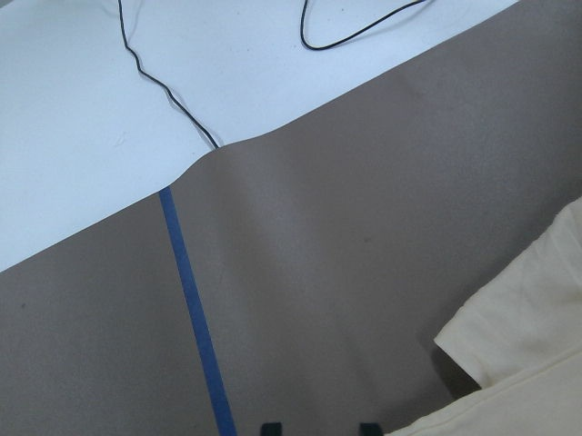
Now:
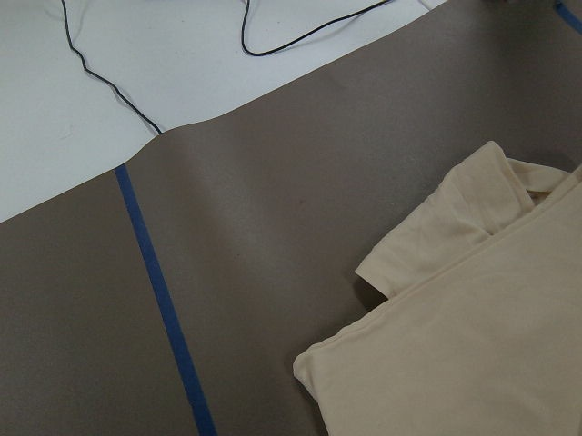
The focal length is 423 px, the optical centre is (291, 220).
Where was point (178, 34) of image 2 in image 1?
[233, 28]
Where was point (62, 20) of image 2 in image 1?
[117, 17]
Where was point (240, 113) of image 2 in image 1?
[296, 128]
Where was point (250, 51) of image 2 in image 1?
[310, 45]
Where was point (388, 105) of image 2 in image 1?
[478, 118]
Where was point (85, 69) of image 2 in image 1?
[139, 70]
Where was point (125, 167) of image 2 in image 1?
[169, 191]
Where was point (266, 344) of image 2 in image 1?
[323, 421]
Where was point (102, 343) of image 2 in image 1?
[140, 398]
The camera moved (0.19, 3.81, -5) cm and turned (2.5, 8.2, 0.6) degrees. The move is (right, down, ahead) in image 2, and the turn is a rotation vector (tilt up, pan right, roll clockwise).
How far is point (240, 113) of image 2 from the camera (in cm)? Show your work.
Same point in image 1: (296, 128)
Lens distortion: small
Without the rotation = (296, 128) rotated by (-2.5, -8.2, -0.6) degrees = (234, 147)
Disparity in y = 147 - 113 = 34 px
Pixels from centre = 147 - 220 = -73 px
Depth = (focal length * move down - pixels from centre * move ahead) / disparity = (423 * 3.81 - (-73) * (-5)) / 34 = (1611.63 - 365) / 34 = 1246.63 / 34 = 36.7 cm
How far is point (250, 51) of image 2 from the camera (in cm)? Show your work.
Same point in image 1: (310, 45)
Lens distortion: small
Without the rotation = (310, 45) rotated by (-2.5, -8.2, -0.6) degrees = (248, 66)
Disparity in y = 66 - 51 = 15 px
Pixels from centre = 66 - 220 = -154 px
Depth = (focal length * move down - pixels from centre * move ahead) / disparity = (423 * 3.81 - (-154) * (-5)) / 15 = (1611.63 - 770) / 15 = 841.63 / 15 = 56.1 cm
